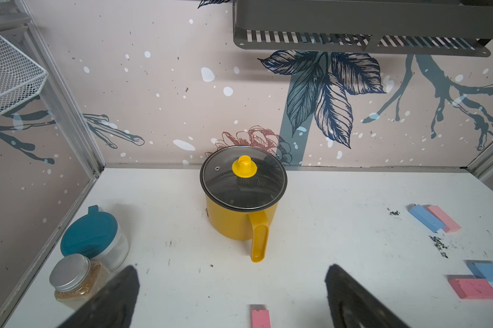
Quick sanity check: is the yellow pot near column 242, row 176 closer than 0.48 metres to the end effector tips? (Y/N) Y
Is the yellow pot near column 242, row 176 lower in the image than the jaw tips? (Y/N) N
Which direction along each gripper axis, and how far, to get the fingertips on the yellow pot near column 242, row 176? right: 0.022 metres; down: 0.094 metres; forward: 0.253 metres
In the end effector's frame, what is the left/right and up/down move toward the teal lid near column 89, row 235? left: 0.240 metres; down: 0.162 metres
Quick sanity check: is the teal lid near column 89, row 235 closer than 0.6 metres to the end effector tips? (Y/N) Y
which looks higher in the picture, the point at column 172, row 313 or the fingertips the fingertips
